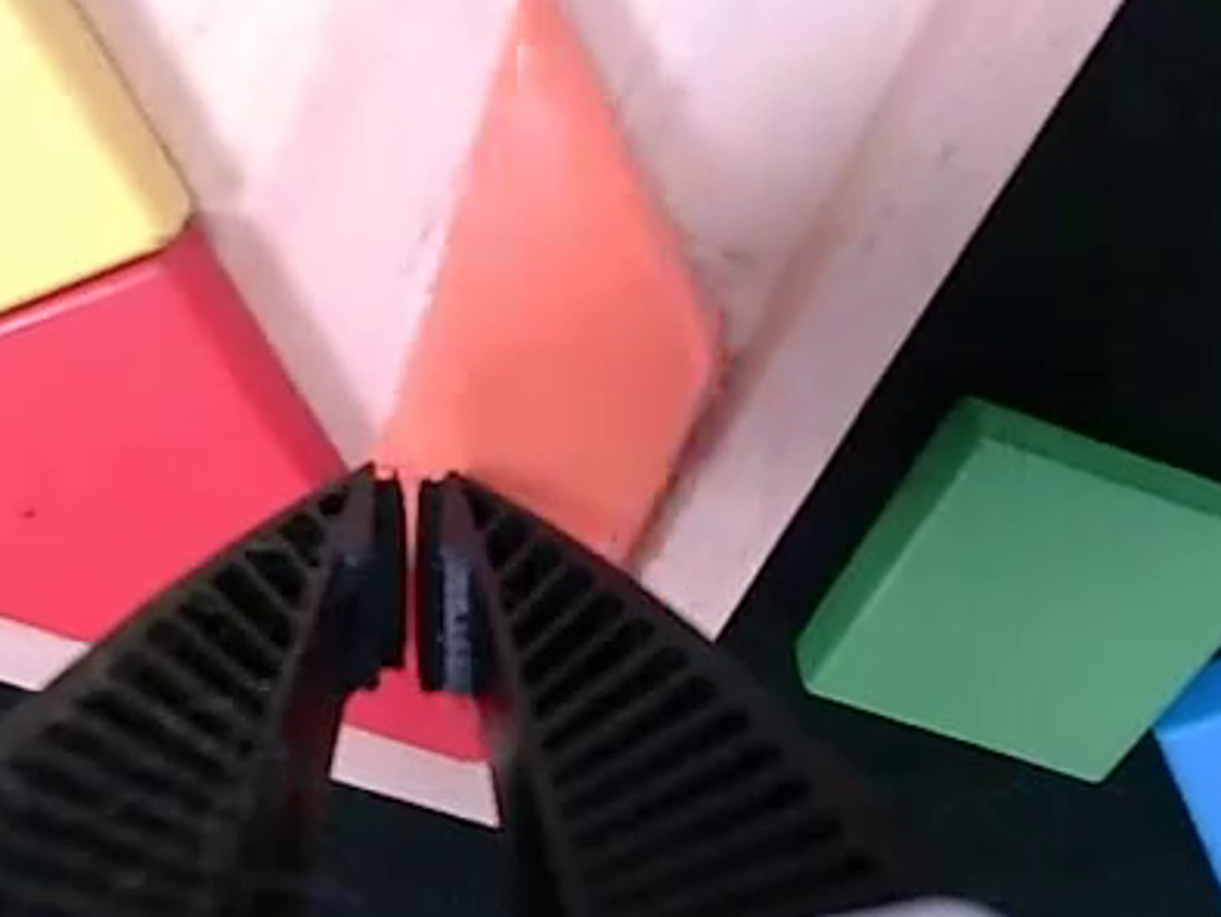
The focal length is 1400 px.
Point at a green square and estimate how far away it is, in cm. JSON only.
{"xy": [1045, 583], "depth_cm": 13.9}
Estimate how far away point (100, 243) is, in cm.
13.0
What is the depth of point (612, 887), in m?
0.084
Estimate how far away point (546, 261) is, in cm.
12.8
